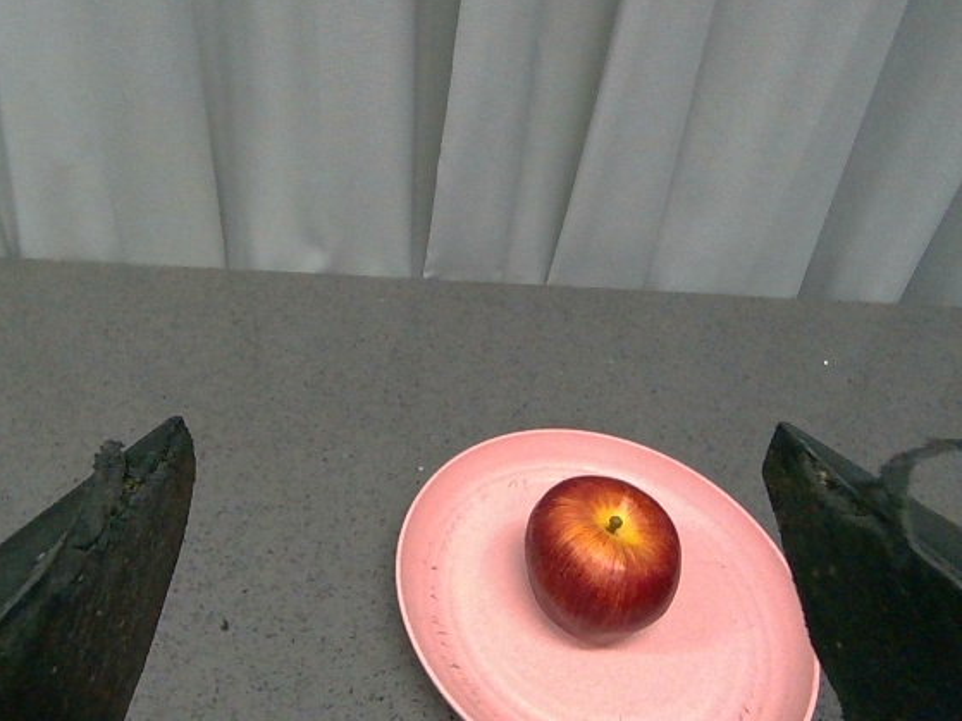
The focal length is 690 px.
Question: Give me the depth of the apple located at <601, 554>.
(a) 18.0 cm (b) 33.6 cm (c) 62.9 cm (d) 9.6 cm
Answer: b

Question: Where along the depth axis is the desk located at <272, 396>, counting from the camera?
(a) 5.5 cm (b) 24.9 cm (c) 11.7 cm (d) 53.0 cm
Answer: d

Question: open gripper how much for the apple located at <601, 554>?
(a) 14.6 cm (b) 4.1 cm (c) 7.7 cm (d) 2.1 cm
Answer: c

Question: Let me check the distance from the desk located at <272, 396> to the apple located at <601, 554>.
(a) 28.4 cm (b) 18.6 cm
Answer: a

